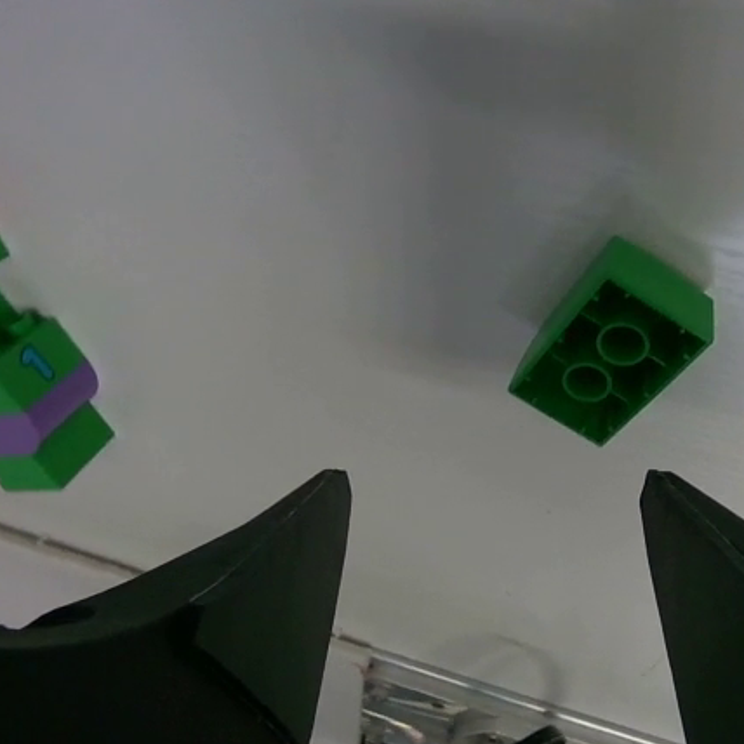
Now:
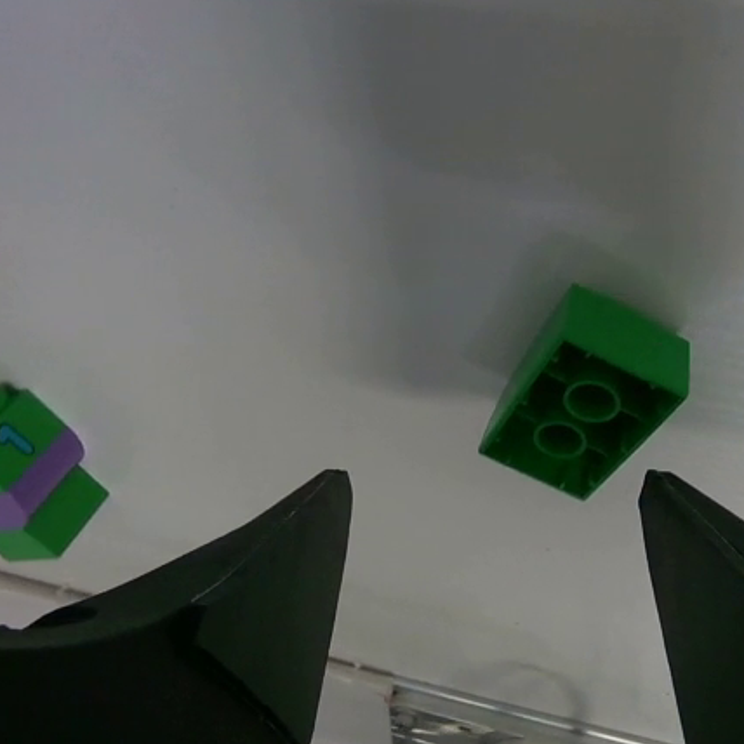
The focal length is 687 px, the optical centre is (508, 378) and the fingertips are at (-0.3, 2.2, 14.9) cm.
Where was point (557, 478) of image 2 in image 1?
[578, 422]
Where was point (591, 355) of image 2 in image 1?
[630, 295]
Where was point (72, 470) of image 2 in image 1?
[83, 405]
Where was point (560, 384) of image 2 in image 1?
[594, 326]
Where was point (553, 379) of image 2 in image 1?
[588, 321]
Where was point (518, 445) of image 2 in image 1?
[546, 387]
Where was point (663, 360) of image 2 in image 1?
[692, 309]
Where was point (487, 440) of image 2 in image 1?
[517, 379]
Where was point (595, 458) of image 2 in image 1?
[615, 404]
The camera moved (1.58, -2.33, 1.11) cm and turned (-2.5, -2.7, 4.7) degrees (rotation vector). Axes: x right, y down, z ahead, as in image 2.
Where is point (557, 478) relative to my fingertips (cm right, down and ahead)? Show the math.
Same point in image 1: (578, 422)
Lens distortion: small
Corrected for the turn = (578, 422) rotated by (2.5, 2.7, -4.7) degrees = (613, 385)
Parallax in y = 385 - 478 = -93 px
Pixels from centre = 385 - 378 = 7 px
Depth = (focal length * move down - pixels from centre * move ahead) / parallax = (687 * (-2.33) - 7 * 1.11) / (-93) = (-1600.71 - 7.77) / (-93) = -1608.48 / (-93) = 17.3 cm
Right of the camera = (x - centre x) * depth / focal length = (557 - 508) * 17.3 / 687 = 1.2 cm
Down from the camera = (y - centre y) * depth / focal length = (478 - 378) * 17.3 / 687 = 2.5 cm
From the fingertips = (right, down, depth) - fingertips = (1.2, 2.5, 17.3) - (-0.3, 2.2, 14.9) = (1.5, 0.3, 2.4) cm
Is that point where the fingertips would close? no
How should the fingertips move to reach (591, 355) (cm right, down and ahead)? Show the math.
Same point in image 1: (630, 295)
Lens distortion: small
Corrected for the turn = (630, 295) rotated by (2.5, 2.7, -4.7) degrees = (656, 252)
Parallax in y = 252 - 355 = -103 px
Pixels from centre = 252 - 378 = -126 px
Depth = (focal length * move down - pixels from centre * move ahead) / parallax = (687 * (-2.33) - (-126) * 1.11) / (-103) = (-1600.71 - (-139.86)) / (-103) = -1460.85 / (-103) = 14.2 cm
Right of the camera = (x - centre x) * depth / focal length = (591 - 508) * 14.2 / 687 = 1.7 cm
Down from the camera = (y - centre y) * depth / focal length = (355 - 378) * 14.2 / 687 = -0.5 cm
From the fingertips = (right, down, depth) - fingertips = (1.7, -0.5, 14.2) - (-0.3, 2.2, 14.9) = (2.0, -2.7, -0.7) cm
Is that point where the fingertips would close? no
